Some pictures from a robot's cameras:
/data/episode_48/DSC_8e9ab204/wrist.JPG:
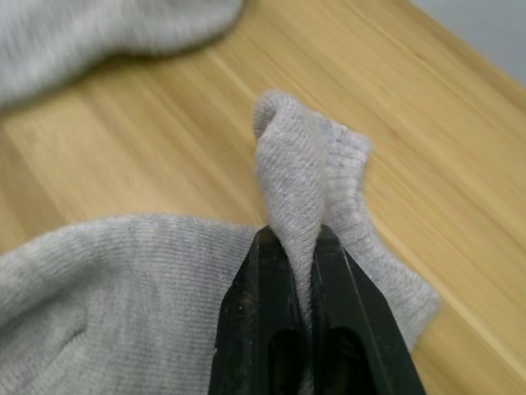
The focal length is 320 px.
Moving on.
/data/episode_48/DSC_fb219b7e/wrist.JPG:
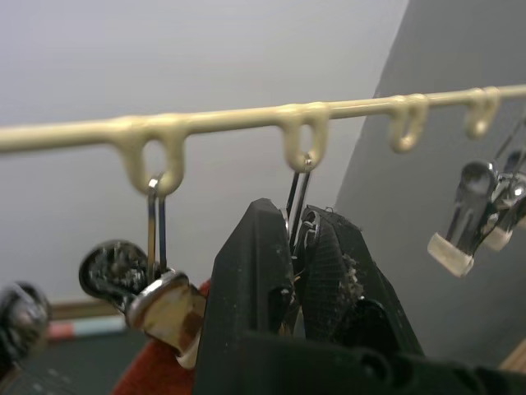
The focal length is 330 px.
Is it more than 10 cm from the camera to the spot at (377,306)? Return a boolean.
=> false
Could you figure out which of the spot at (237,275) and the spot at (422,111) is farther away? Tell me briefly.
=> It would be the spot at (422,111).
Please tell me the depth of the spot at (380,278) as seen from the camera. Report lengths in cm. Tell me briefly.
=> Looks like 6.8 cm.
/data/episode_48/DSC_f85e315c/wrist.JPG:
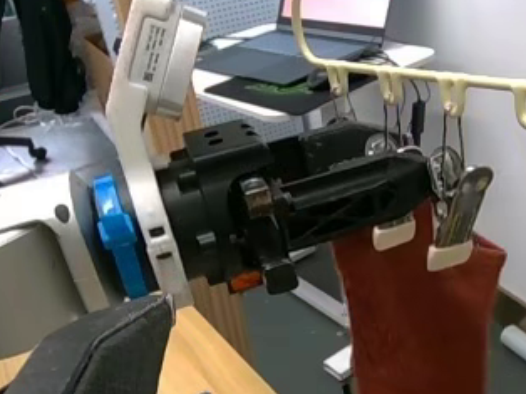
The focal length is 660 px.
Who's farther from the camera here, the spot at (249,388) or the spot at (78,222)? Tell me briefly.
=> The spot at (249,388) is the more distant one.
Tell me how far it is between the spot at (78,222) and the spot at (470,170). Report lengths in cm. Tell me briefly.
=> Looks like 14.4 cm.
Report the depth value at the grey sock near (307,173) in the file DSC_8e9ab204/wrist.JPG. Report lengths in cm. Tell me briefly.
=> The depth is 8.1 cm.
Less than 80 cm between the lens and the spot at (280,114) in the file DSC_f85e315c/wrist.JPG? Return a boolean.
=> false
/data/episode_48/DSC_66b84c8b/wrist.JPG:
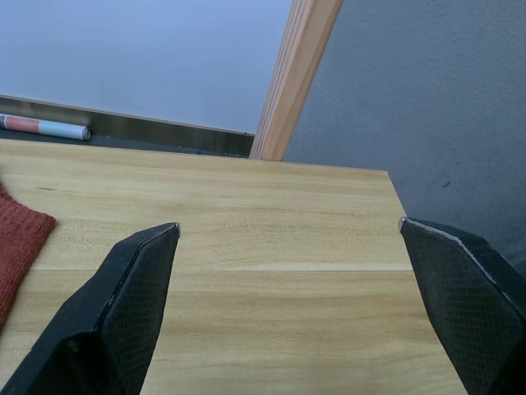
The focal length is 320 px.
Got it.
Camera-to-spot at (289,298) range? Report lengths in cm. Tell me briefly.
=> The camera is 18.5 cm from the spot at (289,298).
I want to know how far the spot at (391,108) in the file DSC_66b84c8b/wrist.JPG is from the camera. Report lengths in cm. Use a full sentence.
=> The spot at (391,108) in the file DSC_66b84c8b/wrist.JPG sits about 56.3 cm away.
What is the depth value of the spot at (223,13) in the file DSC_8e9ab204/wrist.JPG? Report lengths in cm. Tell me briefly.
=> About 16.6 cm from the camera.
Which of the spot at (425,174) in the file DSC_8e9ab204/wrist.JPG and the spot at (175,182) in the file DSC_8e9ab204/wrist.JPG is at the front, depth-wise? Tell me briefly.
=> Should be the spot at (175,182) in the file DSC_8e9ab204/wrist.JPG.
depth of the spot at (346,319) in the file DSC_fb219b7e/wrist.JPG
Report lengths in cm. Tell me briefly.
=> About 6.4 cm from the camera.
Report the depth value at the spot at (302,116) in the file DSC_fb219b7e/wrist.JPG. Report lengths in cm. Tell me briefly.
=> About 10.0 cm.
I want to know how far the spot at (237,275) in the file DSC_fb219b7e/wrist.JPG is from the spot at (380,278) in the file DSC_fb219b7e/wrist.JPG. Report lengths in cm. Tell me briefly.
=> It's about 3.0 cm.
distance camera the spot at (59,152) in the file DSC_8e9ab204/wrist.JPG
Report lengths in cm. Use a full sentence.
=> The camera is 12.8 cm from the spot at (59,152) in the file DSC_8e9ab204/wrist.JPG.
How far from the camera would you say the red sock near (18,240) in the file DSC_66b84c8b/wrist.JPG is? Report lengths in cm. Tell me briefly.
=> About 18.0 cm.
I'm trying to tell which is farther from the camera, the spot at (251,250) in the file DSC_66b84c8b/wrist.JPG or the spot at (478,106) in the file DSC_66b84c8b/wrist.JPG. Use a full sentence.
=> The spot at (478,106) in the file DSC_66b84c8b/wrist.JPG lies farther out.
